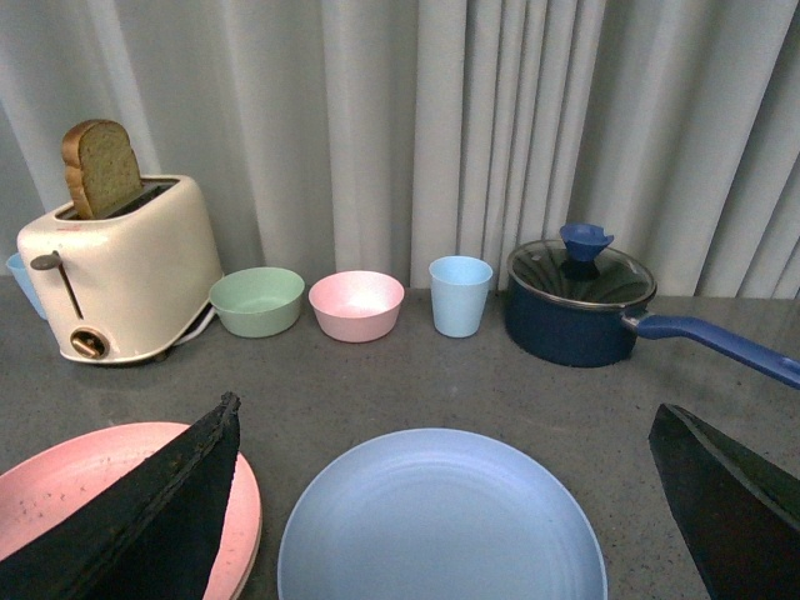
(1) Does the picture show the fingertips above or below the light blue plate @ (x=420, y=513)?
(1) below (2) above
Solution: (2)
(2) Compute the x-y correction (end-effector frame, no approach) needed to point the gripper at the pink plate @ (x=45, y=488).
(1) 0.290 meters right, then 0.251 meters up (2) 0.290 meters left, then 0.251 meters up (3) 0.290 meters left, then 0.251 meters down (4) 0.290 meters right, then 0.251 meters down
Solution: (3)
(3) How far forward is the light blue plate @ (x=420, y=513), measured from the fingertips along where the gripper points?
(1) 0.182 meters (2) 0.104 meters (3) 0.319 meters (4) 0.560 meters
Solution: (1)
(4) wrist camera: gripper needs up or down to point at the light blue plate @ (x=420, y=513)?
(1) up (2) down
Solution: (2)
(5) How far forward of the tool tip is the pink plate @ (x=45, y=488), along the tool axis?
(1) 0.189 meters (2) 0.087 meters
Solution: (1)
